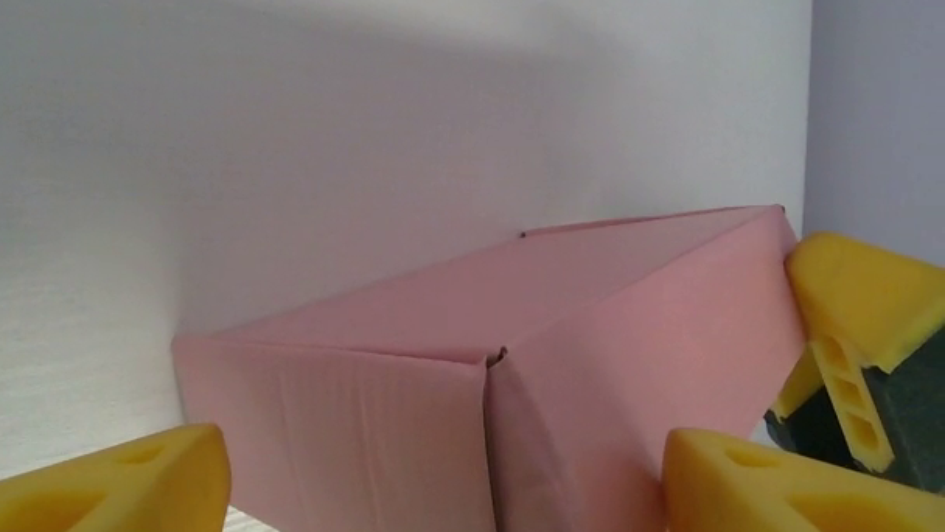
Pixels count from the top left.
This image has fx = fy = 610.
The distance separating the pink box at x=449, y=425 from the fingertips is 1.3 centimeters.
